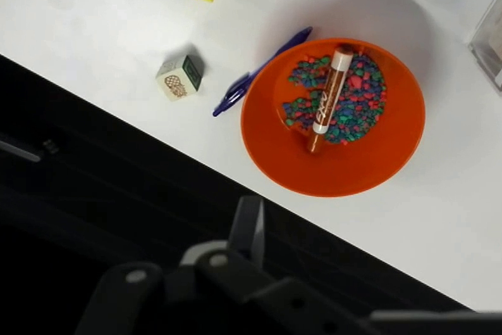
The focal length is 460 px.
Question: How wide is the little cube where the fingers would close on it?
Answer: 46 mm

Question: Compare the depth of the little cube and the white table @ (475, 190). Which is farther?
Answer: the white table

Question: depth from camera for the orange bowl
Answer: 505 mm

